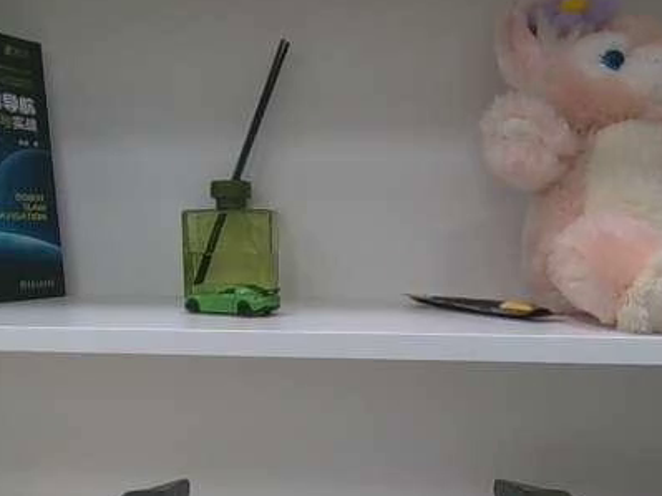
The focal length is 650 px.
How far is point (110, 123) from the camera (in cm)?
66.5
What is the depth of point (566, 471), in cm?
67.3
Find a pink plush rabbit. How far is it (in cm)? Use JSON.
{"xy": [589, 133], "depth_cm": 51.4}
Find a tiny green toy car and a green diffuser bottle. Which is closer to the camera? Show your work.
Tiny green toy car: at (246, 301), depth ≈ 50.6 cm
Green diffuser bottle: at (231, 238), depth ≈ 63.2 cm
Comparison: 50.6 < 63.2
Answer: tiny green toy car
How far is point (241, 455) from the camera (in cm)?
70.9
